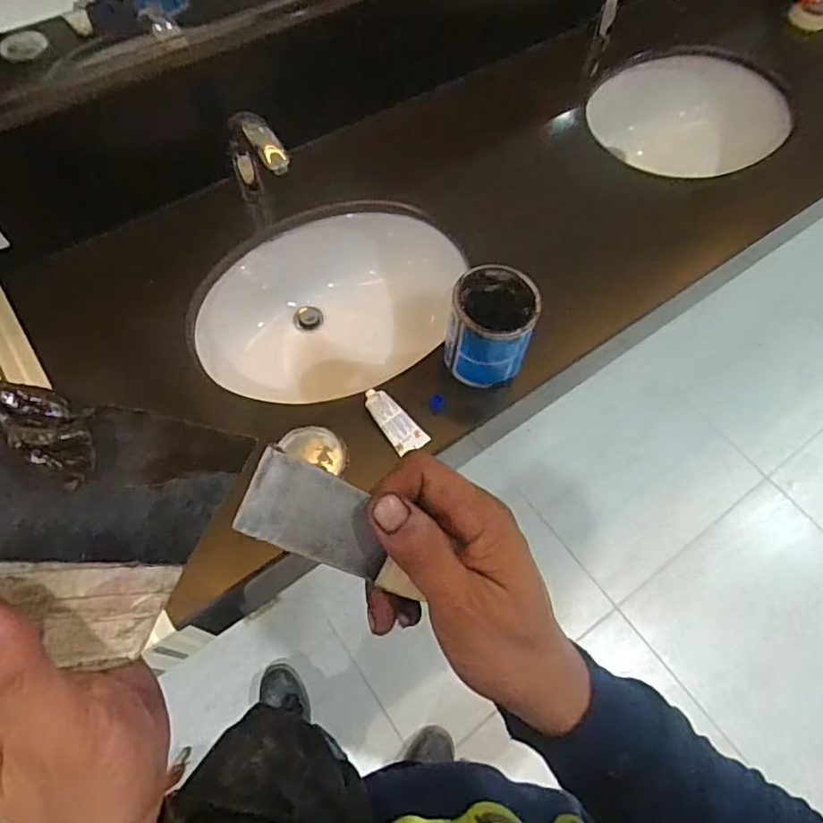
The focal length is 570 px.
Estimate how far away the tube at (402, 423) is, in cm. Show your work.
Opposite edges: (372, 389), (417, 450)
Actual size ≈ 10.0 cm
Apparent size = √((417 − 372)² + (450 − 389)²) = 76 px
Distance from the camera = focal length × actual size / apparent size = 570 × 10.0 / 76 = 75.0 cm
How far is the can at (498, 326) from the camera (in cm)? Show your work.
Opposite edges: (492, 264), (492, 388)
Actual size ≈ 16.1 cm
Apparent size = 388 − 264 = 124 px
Distance from the camera = focal length × actual size / apparent size = 570 × 16.1 / 124 = 74.0 cm
